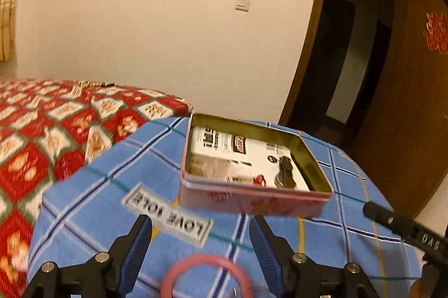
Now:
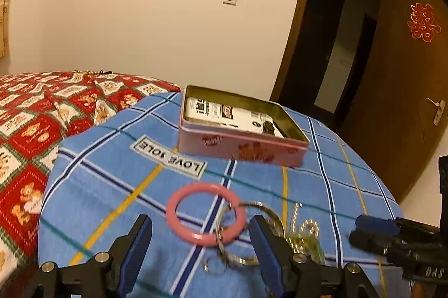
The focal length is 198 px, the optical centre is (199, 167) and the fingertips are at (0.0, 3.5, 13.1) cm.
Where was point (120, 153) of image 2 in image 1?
[109, 211]
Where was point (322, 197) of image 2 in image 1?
[341, 255]
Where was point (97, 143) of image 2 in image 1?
[83, 197]
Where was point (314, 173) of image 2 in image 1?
[333, 223]
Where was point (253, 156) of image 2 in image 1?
[268, 211]
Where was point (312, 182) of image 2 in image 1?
[331, 237]
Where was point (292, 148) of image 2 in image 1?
[312, 201]
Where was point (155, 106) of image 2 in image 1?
[155, 139]
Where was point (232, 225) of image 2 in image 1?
out of view
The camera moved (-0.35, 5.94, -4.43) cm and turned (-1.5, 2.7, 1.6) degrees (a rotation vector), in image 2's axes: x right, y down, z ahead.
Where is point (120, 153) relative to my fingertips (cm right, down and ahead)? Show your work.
Same point in image 1: (109, 211)
Lens distortion: too large to triangulate
Depth: about 22.1 cm
Right of the camera: about -9.4 cm
Down from the camera: about -1.7 cm
From the fingertips = (right, down, depth) - fingertips = (-9.4, -1.7, 22.1) - (0.0, 3.5, 13.1) = (-9.4, -5.2, 9.0) cm
Would the fingertips close on that exact spot? no
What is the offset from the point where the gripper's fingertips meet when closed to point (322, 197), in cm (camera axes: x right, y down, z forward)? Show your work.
Same point in image 1: (341, 255)
Lens distortion: too large to triangulate
Depth: about 24.0 cm
Right of the camera: about 17.5 cm
Down from the camera: about 4.2 cm
From the fingertips = (right, down, depth) - fingertips = (17.5, 4.2, 24.0) - (0.0, 3.5, 13.1) = (17.5, 0.7, 10.9) cm
Would the fingertips close on that exact spot? no
